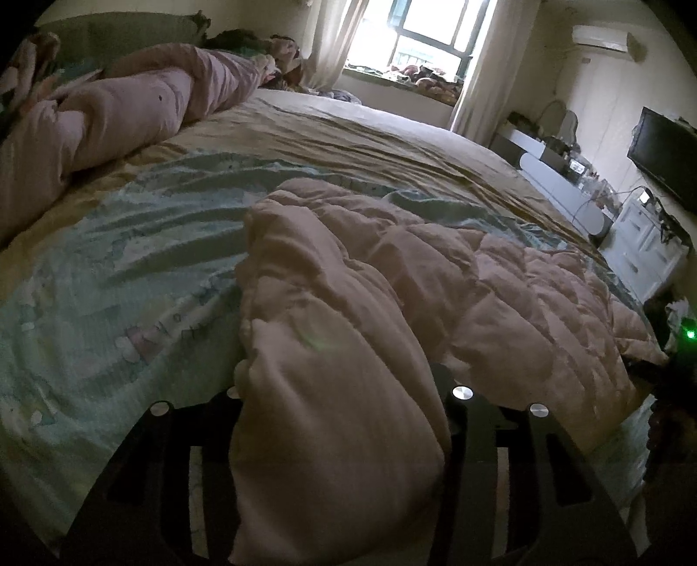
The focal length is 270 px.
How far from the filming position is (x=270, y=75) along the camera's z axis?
141.5 centimetres

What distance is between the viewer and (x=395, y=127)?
3.460ft

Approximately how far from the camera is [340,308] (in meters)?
0.09

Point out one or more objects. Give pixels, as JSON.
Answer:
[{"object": "wall television", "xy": [666, 152]}, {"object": "rolled pink duvet", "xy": [130, 109]}, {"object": "pink quilted coat", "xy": [458, 278]}, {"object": "window", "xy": [427, 34]}]

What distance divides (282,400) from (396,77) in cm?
303.9

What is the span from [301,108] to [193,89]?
0.56 meters

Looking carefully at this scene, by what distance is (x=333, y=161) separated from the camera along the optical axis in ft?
1.84

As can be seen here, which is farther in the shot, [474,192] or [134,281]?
[474,192]

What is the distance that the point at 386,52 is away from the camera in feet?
7.65

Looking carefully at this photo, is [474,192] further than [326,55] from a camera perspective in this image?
No

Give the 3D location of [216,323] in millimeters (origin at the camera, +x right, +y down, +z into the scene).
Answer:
(-117, 40, 215)

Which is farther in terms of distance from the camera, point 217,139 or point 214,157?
point 217,139

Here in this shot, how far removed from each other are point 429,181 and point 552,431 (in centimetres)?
64.9

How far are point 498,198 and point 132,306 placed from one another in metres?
0.84

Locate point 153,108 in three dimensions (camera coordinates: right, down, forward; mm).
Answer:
(-455, -396, 404)

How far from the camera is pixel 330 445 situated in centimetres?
5.3

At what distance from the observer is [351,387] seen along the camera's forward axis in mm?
65

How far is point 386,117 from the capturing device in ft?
4.08
